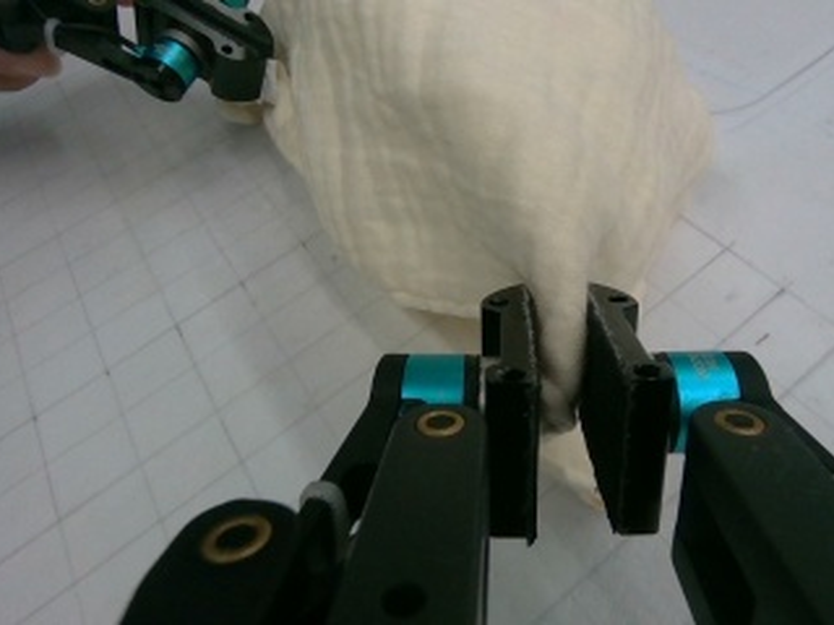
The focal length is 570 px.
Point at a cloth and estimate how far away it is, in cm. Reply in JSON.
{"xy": [488, 126], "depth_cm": 10.3}
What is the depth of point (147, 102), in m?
0.259
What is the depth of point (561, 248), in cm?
9.9
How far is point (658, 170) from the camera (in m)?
0.144
